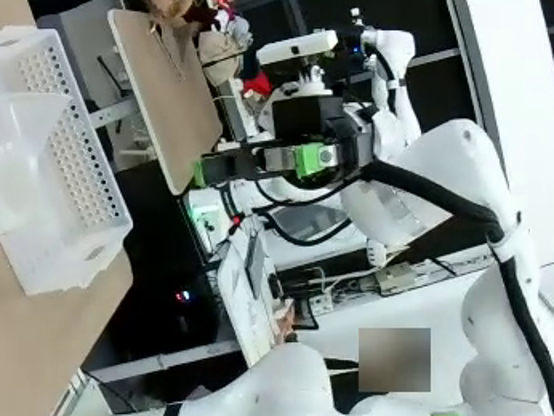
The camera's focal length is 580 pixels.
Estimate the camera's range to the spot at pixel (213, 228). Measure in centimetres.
192.4 centimetres
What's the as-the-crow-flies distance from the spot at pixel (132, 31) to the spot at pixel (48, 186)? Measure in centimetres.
117.3 centimetres
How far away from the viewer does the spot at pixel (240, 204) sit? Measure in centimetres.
189.9 centimetres
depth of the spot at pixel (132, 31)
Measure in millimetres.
1748 millimetres
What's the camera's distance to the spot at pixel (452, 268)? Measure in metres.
4.661 metres
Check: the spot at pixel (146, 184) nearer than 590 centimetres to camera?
yes
